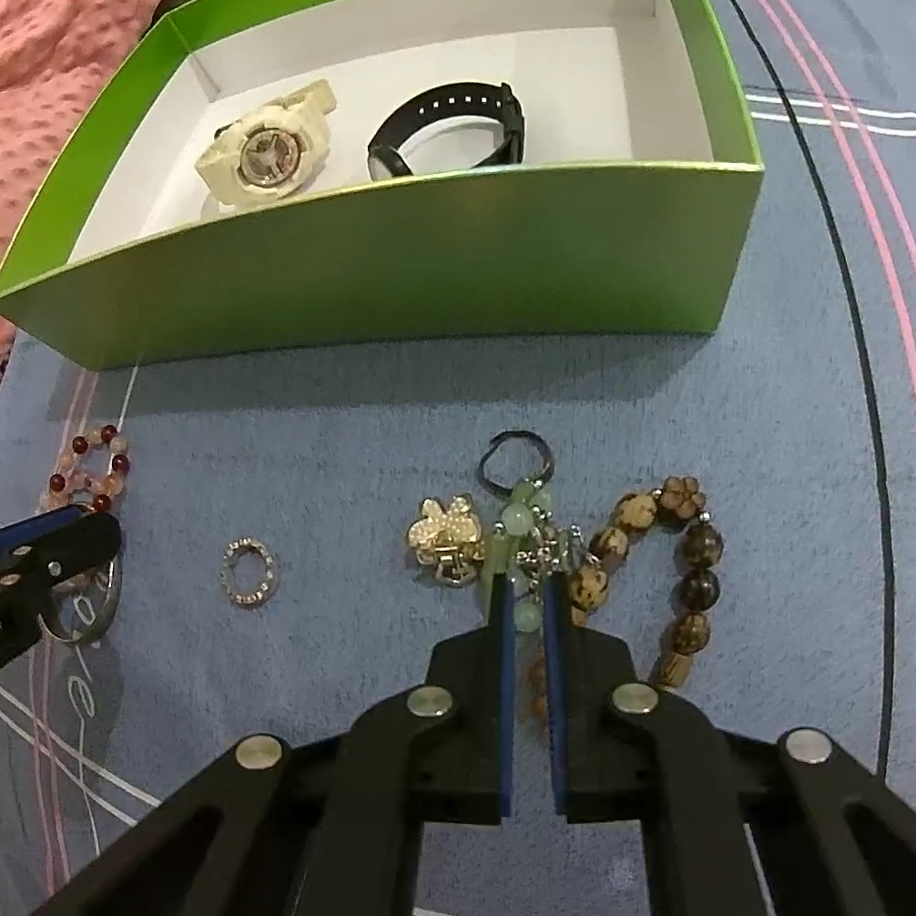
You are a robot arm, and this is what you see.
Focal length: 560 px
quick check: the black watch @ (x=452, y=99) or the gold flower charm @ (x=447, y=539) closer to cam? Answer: The gold flower charm
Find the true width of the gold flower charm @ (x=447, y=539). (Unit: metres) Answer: Around 0.02 m
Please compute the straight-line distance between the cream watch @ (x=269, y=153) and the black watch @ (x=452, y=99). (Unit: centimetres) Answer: Around 8 cm
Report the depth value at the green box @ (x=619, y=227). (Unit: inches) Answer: Around 5 in
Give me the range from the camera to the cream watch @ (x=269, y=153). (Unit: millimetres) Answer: Around 193 mm
